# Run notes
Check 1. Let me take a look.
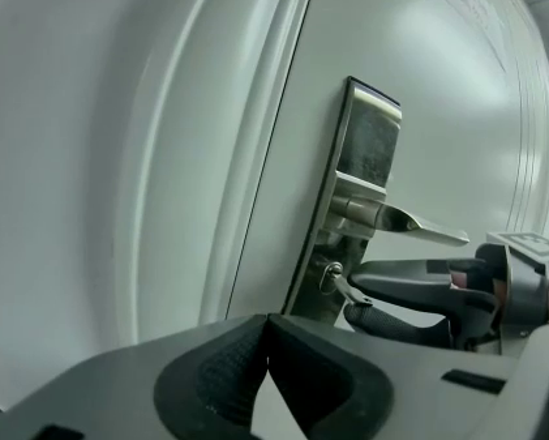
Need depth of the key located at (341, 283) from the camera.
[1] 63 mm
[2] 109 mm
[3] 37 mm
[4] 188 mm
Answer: [4]
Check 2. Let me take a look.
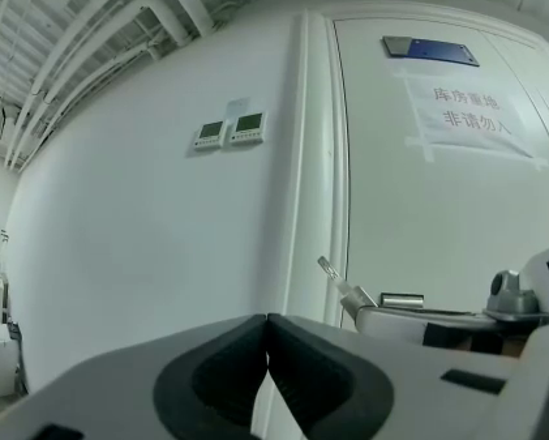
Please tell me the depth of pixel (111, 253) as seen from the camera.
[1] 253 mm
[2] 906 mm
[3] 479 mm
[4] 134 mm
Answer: [3]
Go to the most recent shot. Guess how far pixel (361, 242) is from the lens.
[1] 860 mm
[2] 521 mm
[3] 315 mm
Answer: [3]
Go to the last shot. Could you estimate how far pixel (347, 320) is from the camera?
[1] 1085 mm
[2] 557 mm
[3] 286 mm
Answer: [3]
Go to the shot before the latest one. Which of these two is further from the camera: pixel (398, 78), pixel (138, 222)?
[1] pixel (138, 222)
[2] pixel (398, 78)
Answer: [2]
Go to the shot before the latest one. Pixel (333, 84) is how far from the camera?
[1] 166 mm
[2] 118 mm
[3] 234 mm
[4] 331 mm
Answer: [1]
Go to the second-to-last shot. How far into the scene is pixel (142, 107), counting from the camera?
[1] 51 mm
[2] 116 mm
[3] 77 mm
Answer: [2]
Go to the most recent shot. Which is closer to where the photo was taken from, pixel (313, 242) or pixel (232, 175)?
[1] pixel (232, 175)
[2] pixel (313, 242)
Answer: [2]
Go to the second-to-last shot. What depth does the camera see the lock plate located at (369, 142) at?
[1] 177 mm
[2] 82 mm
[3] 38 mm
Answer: [1]
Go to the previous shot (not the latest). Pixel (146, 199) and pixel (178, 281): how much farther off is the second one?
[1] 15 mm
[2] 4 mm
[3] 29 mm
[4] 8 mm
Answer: [3]
